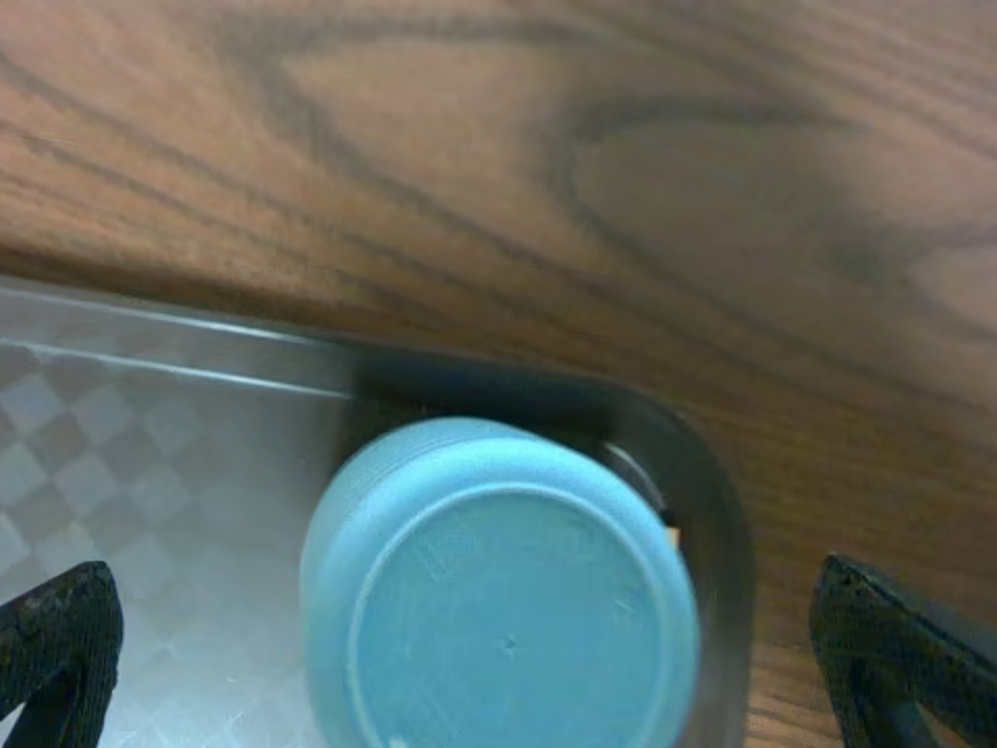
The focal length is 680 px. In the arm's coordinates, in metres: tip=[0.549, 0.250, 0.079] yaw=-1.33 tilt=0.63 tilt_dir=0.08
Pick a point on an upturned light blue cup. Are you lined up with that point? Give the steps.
Upturned light blue cup: pixel (507, 605)
Spot straight below the gripper: (468, 618)
Offset right in the picture ≈ 0.006 m
Offset up in the picture ≈ 0.002 m
Picture right, in the arm's axes = (cos(yaw), sin(yaw)) = (cos(-1.33), sin(-1.33)) = (0.238, -0.971)
Picture up, in the arm's axes = (-sin(yaw), cos(yaw)) = (0.971, 0.238)
Move = offset right × picture right + offset up × picture up = 0.006 × (0.238, -0.971) + 0.002 × (0.971, 0.238) = (0.003, -0.005) m
New position = tip + move = (0.549, 0.250) + (0.003, -0.005) = (0.552, 0.245) m
Distance to move = √(0.003² + (-0.005)²) = 0.006 m
Lined up (within 0.02 m)? 0.006 < 0.02, so yes
